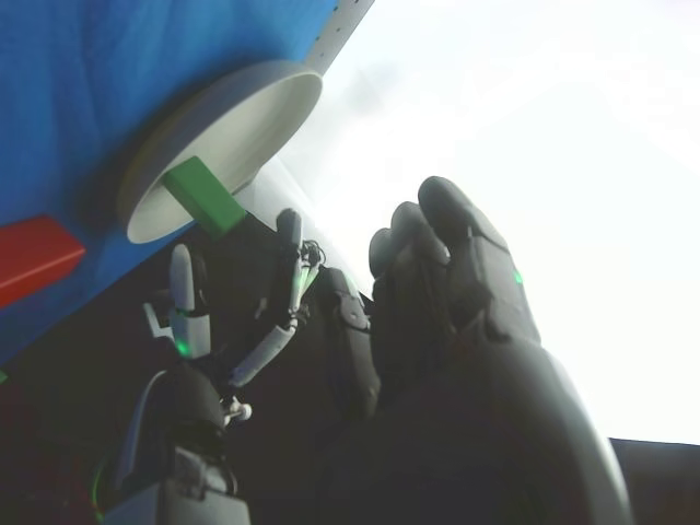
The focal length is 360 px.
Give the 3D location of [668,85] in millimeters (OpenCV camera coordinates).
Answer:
(259, -170, 309)

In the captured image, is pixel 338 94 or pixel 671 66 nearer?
pixel 671 66

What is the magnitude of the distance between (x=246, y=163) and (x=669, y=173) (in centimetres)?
42.8

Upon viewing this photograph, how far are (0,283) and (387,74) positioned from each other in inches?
14.79

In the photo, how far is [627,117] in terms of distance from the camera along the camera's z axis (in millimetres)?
339

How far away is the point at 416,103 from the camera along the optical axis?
40.8 cm

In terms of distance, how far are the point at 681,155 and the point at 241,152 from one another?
0.43m

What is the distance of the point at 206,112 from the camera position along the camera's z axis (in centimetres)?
20.9

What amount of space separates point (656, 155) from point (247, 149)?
1.331ft

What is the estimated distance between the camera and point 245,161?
37.8cm

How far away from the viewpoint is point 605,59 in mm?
318

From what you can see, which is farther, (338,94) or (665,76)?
(338,94)

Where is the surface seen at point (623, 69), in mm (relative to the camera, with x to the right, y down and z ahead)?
(223, -188, 317)

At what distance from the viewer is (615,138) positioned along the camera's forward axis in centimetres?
35.4

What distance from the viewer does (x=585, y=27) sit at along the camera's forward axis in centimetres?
30.9

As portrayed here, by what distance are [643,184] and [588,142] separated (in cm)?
7.2

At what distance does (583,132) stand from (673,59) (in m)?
0.09

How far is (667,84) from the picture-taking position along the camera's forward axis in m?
0.31

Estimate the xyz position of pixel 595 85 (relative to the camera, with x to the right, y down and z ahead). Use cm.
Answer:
(20.7, -18.1, 33.4)

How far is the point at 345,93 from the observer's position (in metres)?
0.43
